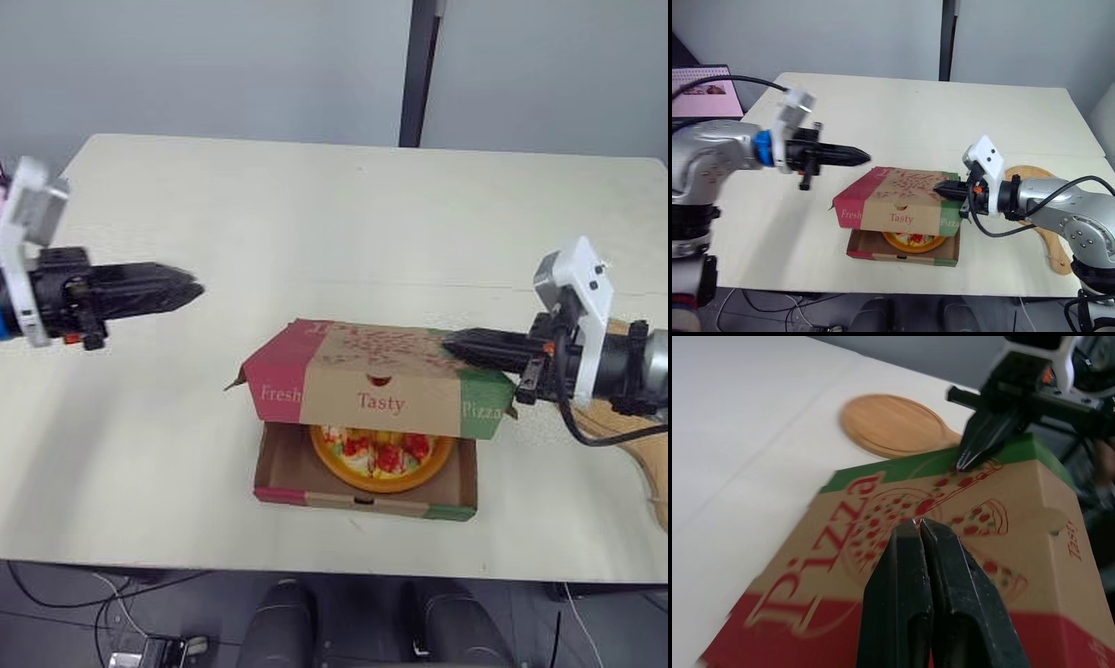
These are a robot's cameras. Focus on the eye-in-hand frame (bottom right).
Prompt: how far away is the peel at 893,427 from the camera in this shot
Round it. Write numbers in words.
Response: forty-nine centimetres

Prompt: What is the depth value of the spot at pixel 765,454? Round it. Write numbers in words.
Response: thirty-seven centimetres

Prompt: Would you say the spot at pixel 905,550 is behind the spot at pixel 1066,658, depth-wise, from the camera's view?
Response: nope

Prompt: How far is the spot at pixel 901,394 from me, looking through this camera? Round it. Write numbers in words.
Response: fifty-nine centimetres

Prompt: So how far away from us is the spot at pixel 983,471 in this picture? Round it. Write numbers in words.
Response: nineteen centimetres

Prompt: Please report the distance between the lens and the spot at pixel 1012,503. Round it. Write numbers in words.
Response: sixteen centimetres

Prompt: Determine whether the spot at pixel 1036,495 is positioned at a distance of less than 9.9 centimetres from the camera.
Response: nope

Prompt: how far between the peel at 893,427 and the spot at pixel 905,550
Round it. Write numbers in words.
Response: forty-four centimetres

